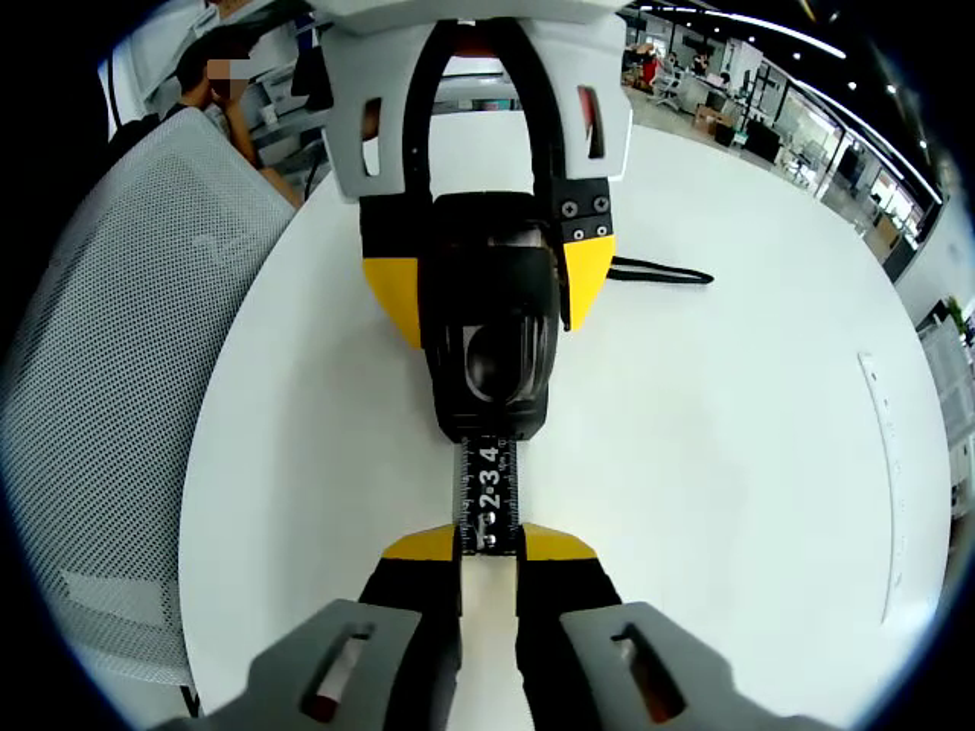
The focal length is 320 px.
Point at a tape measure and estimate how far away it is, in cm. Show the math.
Position in the image: (489, 521)
Endpoints: (459, 495), (517, 495)
Size in the image = 517 - 459 = 58 px
True size: about 2.2 cm
Depth = focal length * true size / size in the image = 320 * 2.2 / 58 = 12.1 cm
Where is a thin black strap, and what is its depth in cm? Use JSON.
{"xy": [675, 274], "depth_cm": 18.8}
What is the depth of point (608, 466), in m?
0.134
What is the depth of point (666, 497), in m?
0.125
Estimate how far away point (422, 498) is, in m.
0.130
